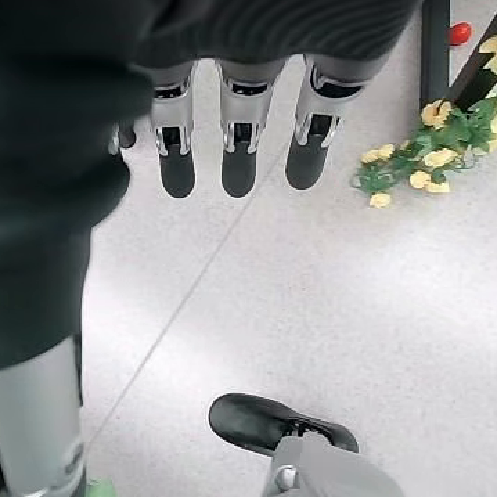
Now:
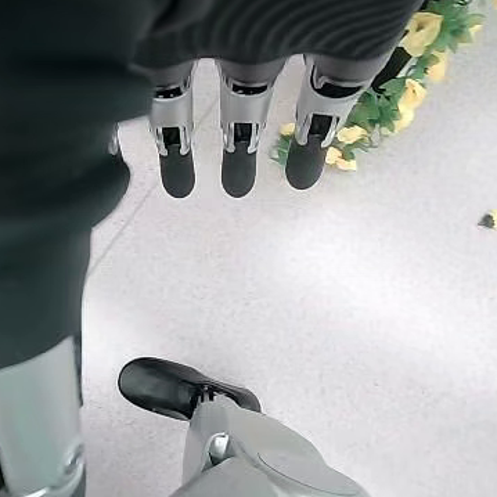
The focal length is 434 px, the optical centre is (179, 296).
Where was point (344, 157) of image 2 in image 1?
[433, 180]
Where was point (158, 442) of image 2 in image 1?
[250, 478]
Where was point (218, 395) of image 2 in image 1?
[309, 431]
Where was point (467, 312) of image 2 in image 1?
out of view
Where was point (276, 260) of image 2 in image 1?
[365, 292]
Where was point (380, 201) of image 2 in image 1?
[480, 224]
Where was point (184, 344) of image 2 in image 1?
[272, 379]
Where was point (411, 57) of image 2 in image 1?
out of view
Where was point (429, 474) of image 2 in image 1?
out of view
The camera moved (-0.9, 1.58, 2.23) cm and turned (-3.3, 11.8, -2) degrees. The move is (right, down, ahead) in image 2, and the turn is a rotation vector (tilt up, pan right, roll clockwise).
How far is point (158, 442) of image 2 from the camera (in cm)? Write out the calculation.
Match in image 1: (250, 478)
Lens distortion: small
Corrected for the turn = (250, 478) rotated by (3.3, -11.8, 2) degrees = (154, 448)
Shift in y = 448 − 442 = 6 px, too small to triangulate
Estimated depth ≈ 57.5 cm
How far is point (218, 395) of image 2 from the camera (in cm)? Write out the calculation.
Match in image 1: (309, 431)
Lens distortion: small
Corrected for the turn = (309, 431) rotated by (3.3, -11.8, 2) degrees = (211, 402)
Shift in x = 211 − 218 = -7 px, too small to triangulate
Estimated depth ≈ 52.3 cm
